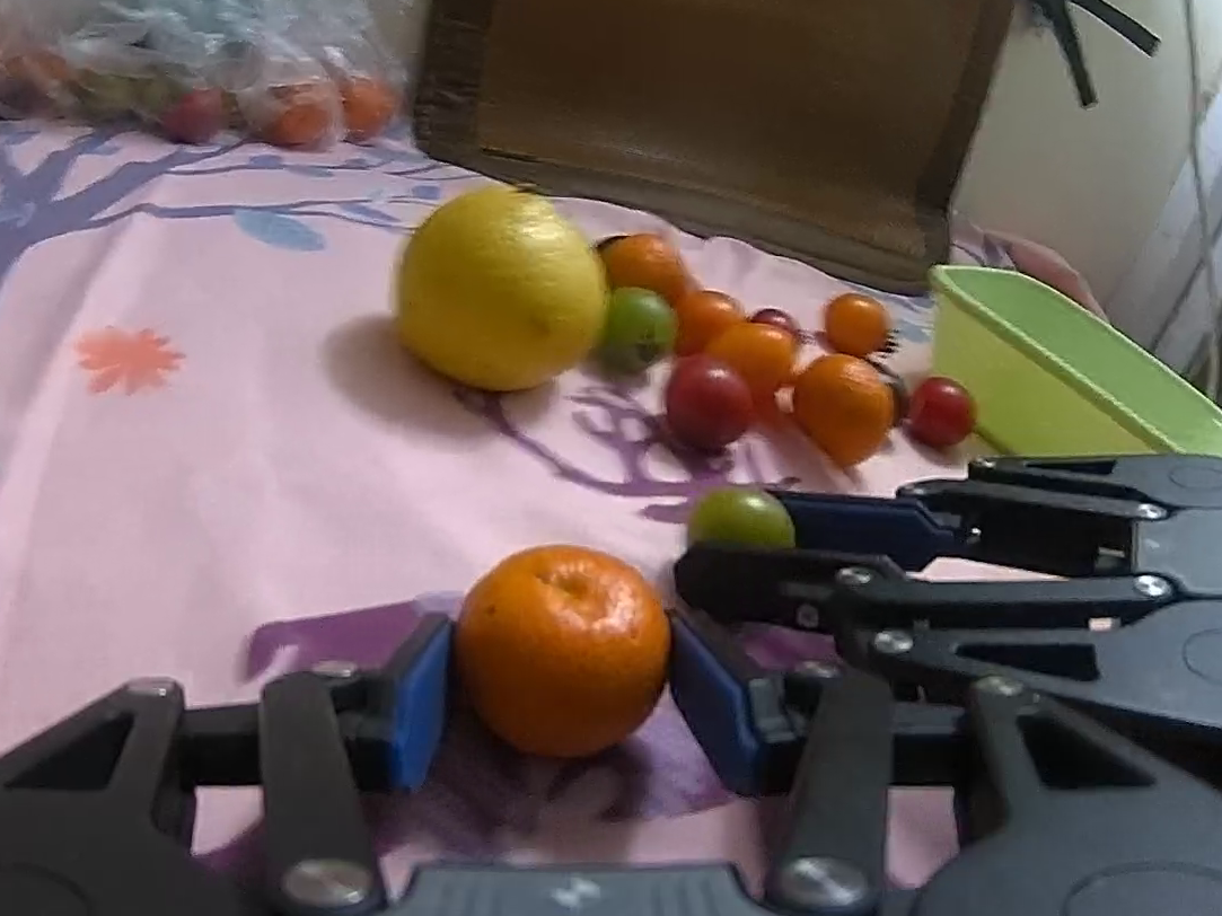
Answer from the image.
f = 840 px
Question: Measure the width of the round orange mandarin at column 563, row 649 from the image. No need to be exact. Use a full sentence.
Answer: The round orange mandarin at column 563, row 649 measures 3 centimeters across.

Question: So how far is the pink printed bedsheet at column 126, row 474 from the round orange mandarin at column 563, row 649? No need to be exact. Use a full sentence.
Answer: Taking depth into account, the pink printed bedsheet at column 126, row 474 and the round orange mandarin at column 563, row 649 are 11 centimeters apart.

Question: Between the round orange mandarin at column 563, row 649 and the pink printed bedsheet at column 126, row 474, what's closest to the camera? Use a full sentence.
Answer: Of the round orange mandarin at column 563, row 649 and the pink printed bedsheet at column 126, row 474, nearest the camera position is the round orange mandarin.

